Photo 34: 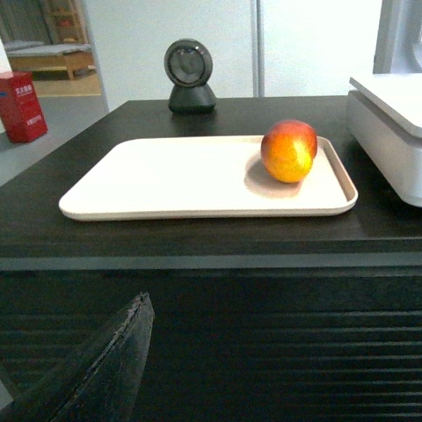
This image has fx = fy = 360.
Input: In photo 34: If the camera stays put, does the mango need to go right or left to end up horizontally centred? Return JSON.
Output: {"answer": "left"}
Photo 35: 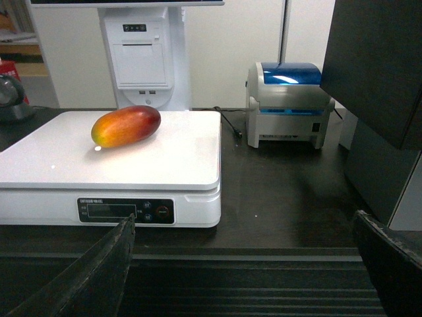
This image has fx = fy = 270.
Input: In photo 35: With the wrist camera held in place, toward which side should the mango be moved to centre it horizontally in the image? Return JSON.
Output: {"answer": "right"}
